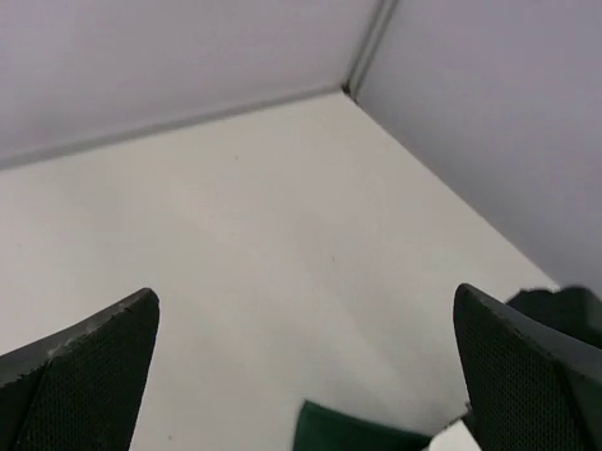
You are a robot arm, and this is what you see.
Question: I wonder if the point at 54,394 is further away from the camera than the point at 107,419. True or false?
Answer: False.

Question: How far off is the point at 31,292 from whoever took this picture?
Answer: Around 464 mm.

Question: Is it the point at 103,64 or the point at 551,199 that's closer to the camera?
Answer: The point at 103,64.

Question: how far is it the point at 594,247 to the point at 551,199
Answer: Around 92 mm.

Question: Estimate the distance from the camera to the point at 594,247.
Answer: Around 716 mm.

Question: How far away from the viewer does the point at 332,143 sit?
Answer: Around 775 mm.

